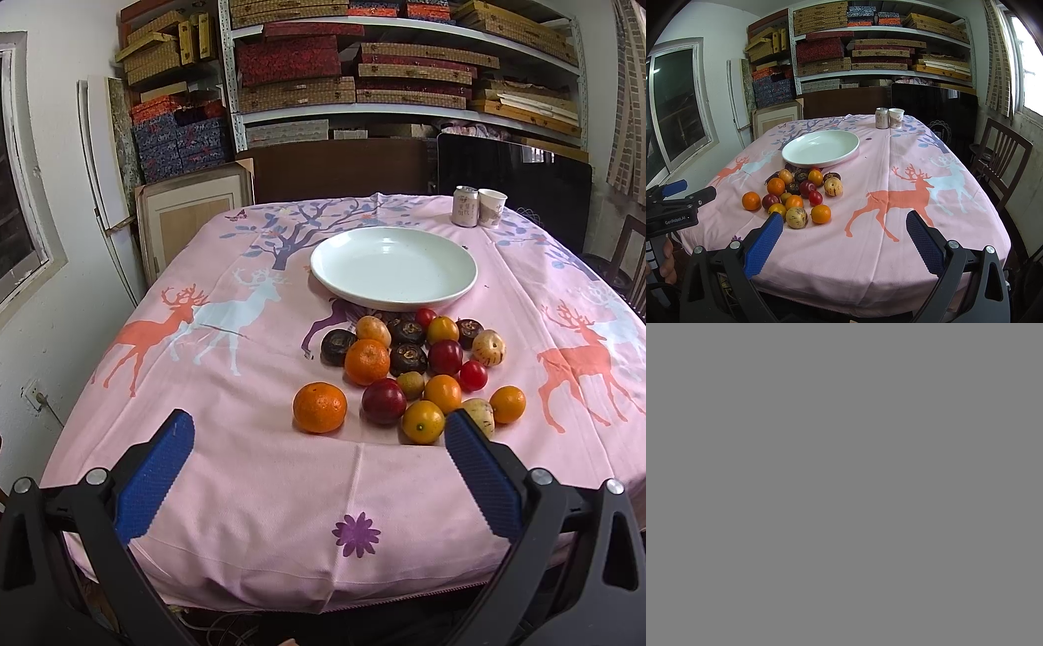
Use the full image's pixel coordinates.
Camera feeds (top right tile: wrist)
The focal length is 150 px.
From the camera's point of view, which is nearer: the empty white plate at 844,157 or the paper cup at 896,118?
The empty white plate
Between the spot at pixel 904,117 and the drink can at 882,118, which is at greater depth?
The spot at pixel 904,117
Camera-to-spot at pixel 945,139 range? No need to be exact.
About 126 cm
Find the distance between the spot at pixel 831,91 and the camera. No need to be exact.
About 133 cm
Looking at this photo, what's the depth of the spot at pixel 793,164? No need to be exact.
About 41 cm
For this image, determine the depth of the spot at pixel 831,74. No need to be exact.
About 125 cm
